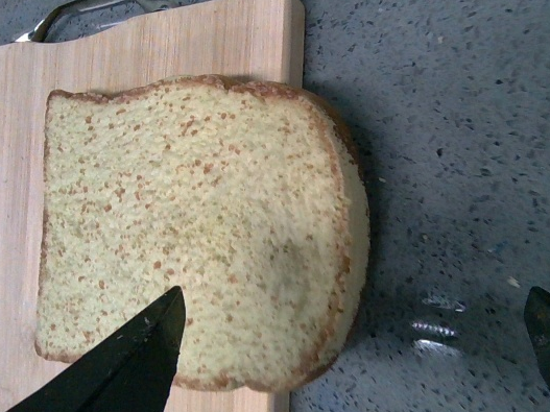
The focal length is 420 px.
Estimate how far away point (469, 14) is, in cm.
13.5
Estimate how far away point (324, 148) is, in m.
0.121
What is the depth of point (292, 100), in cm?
12.6
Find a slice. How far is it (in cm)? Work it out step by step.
Position in the image: (213, 185)
Endpoints: (198, 388), (212, 75)
Size in pixels = √((212 - 198)² + (388 - 75)²) = 313 px
Real size ≈ 10.5 cm
Distance from the camera = focal length · real size / size in pixels = 420 · 10.5 / 313 = 14.1 cm
